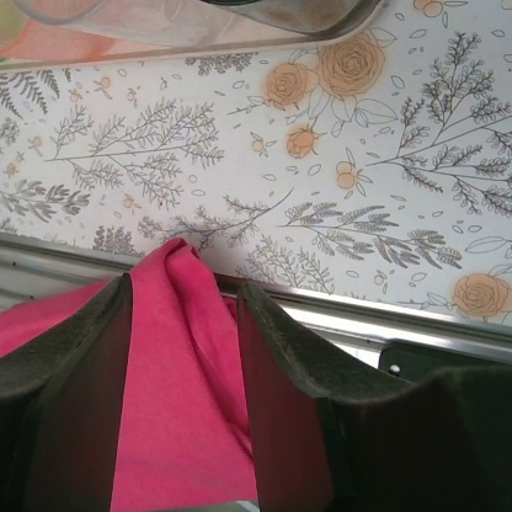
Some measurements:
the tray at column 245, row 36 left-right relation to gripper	right
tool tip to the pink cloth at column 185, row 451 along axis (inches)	0.7
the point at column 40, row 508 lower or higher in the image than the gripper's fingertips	lower
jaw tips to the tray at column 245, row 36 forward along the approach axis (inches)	8.8
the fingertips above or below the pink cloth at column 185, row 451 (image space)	above
